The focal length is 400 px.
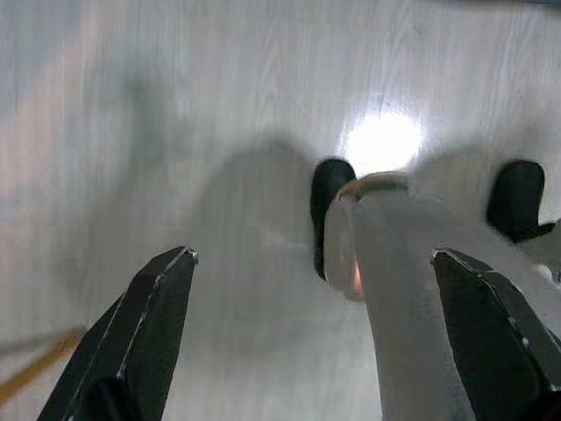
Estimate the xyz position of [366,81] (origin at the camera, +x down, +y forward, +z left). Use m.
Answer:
(-0.183, 0.564, -0.121)

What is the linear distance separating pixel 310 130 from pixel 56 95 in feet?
1.244

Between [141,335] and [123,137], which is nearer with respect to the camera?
[141,335]

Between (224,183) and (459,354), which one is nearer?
(459,354)

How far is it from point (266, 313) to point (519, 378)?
1.966ft

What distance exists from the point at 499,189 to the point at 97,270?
628mm

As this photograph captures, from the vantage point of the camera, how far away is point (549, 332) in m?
0.074

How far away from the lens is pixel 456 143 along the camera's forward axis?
0.582 m

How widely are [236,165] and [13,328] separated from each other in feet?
1.524

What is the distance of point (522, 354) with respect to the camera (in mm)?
72

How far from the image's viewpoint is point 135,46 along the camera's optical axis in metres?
0.574

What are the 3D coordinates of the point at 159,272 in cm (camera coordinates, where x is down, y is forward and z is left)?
(1.4, 8.9, 2.7)

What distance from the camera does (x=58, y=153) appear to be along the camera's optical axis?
0.611 meters

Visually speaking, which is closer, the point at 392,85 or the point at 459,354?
the point at 459,354

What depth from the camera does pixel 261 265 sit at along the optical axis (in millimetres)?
634

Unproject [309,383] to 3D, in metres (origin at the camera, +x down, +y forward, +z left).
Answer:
(0.289, 0.669, -0.048)

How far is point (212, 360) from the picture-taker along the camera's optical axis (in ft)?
2.181

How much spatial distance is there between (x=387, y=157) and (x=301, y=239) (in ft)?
0.583

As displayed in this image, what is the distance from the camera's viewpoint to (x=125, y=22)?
0.569m

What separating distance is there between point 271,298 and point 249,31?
401 millimetres

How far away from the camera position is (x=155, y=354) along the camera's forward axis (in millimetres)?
81
